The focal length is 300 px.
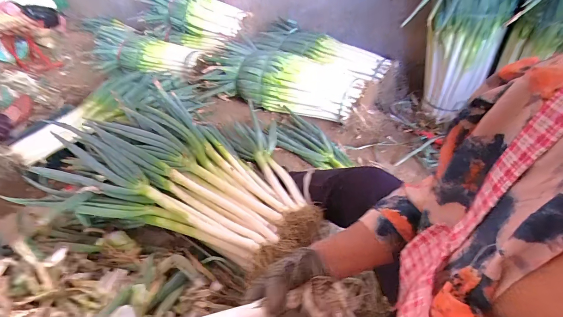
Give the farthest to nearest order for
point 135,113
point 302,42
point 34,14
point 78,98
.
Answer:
point 34,14
point 78,98
point 302,42
point 135,113

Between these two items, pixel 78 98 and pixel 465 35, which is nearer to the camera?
pixel 465 35

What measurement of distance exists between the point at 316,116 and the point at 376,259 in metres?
0.985

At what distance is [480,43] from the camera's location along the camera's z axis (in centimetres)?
105.8

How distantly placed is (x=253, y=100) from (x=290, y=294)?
118.4 cm

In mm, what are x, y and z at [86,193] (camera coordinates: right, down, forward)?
(-518, 94, 792)

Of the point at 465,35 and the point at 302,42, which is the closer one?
the point at 465,35

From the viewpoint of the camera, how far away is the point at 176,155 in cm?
85.7

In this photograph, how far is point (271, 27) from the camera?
1.710 m

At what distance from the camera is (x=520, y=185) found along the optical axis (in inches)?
8.69

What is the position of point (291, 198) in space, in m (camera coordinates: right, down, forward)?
(0.027, 0.106, 0.785)

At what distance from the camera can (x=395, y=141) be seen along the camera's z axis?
3.960 ft

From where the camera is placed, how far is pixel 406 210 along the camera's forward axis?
40.8 cm

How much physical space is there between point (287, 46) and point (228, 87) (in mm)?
380

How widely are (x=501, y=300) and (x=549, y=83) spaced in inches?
6.23

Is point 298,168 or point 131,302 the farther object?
point 298,168

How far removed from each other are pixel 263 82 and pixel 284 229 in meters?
0.825

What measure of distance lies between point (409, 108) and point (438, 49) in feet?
0.925

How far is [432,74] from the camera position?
1.234 meters

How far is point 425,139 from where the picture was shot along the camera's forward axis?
1183mm

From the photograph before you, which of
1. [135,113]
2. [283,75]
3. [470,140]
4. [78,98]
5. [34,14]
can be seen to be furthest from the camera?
[34,14]

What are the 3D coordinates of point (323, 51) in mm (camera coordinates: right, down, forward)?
(209, -532, 1477)

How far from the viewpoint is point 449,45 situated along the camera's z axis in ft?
3.580
